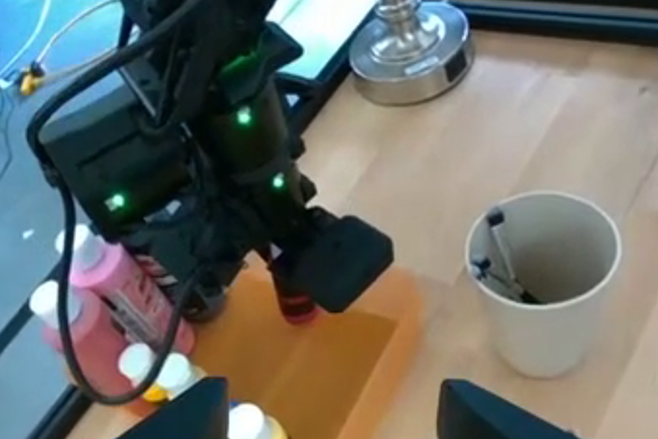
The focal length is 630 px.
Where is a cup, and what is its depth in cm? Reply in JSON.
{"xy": [559, 232], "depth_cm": 39.9}
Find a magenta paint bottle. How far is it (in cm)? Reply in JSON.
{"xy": [105, 272], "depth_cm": 47.0}
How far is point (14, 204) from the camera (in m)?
2.39
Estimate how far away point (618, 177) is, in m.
0.52
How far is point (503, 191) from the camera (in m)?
0.56
